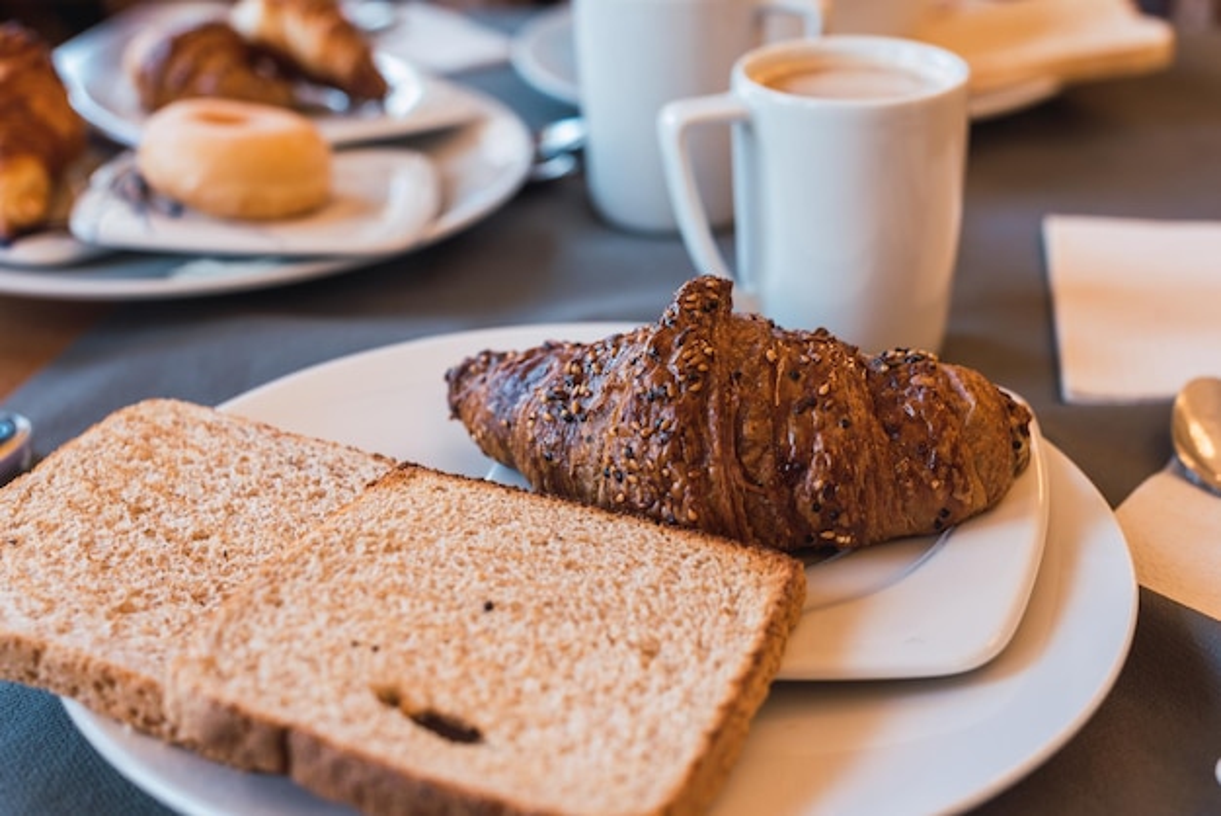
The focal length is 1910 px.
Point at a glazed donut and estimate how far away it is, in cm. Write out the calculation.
Position in the image: (236, 159)
Endpoints: (141, 143), (330, 174)
Span in the image = √((330 - 141)² + (174 - 143)²) = 192 px
Physical span ≈ 7.2 cm
Depth = focal length · physical span / span in the image = 1910 · 7.2 / 192 = 71.6 cm
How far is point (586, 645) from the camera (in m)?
0.47
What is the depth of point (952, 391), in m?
0.53
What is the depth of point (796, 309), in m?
0.63
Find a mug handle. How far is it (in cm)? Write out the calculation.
Position in the image: (685, 174)
Endpoints: (691, 98), (701, 272)
Span in the image = √((701 - 691)² + (272 - 98)²) = 174 px
Physical span ≈ 5.9 cm
Depth = focal length · physical span / span in the image = 1910 · 5.9 / 174 = 64.8 cm
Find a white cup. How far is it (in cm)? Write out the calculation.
Position in the image: (837, 184)
Endpoints: (798, 43), (880, 348)
Span in the image = √((880 - 798)² + (348 - 43)²) = 316 px
Physical span ≈ 10.2 cm
Depth = focal length · physical span / span in the image = 1910 · 10.2 / 316 = 61.7 cm
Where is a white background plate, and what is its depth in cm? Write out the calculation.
Position in the image: (336, 227)
Endpoints: (71, 223), (437, 204)
Span in the image = √((437 - 71)² + (223 - 204)²) = 366 px
Physical span ≈ 13.8 cm
Depth = focal length · physical span / span in the image = 1910 · 13.8 / 366 = 72.0 cm
